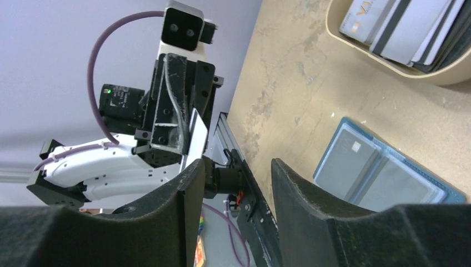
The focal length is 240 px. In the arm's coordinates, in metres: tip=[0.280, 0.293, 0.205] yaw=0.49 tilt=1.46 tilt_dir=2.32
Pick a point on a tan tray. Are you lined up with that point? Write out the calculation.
Tan tray: pixel (455, 73)
Going straight down, the gripper lands at: (426, 184)
Offset right in the picture ≈ 0.058 m
Offset up in the picture ≈ 0.075 m
Picture right, in the arm's axes = (cos(yaw), sin(yaw)) = (cos(0.49), sin(0.49)) = (0.882, 0.471)
Picture up, in the arm's axes = (-sin(yaw), cos(yaw)) = (-0.471, 0.882)
Move = offset right × picture right + offset up × picture up = 0.058 × (0.882, 0.471) + 0.075 × (-0.471, 0.882) = (0.016, 0.093) m
Goal = tip + move = (0.280, 0.293) + (0.016, 0.093) = (0.296, 0.386) m
Length of the move = √(0.016² + 0.093²) = 0.094 m
Lined up (within 0.02 m)? 0.094 ≥ 0.02, so no
